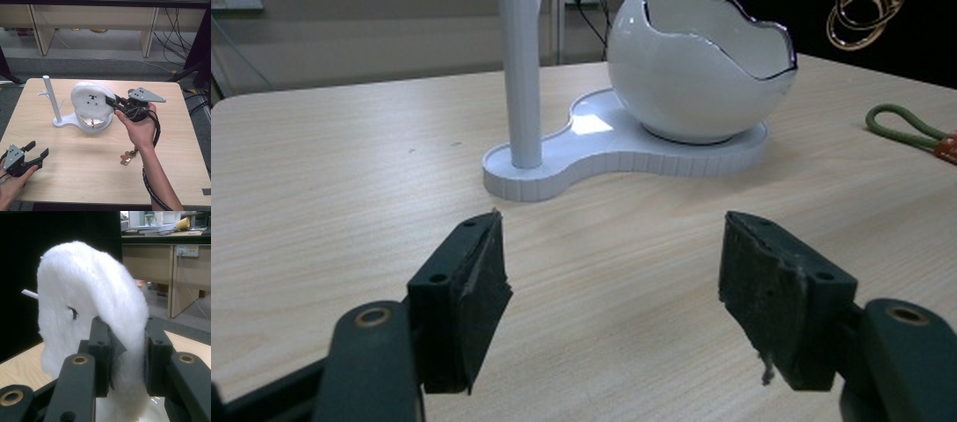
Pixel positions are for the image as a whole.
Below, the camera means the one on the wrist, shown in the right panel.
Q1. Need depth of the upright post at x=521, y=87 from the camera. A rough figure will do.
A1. 21 cm

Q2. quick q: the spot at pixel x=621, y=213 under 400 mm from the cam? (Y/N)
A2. Y

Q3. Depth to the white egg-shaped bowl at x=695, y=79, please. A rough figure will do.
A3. 23 cm

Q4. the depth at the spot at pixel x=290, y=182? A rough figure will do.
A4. 24 cm

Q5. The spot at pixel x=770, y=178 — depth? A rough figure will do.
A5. 27 cm

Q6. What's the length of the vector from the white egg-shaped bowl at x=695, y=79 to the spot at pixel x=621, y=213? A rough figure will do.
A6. 9 cm

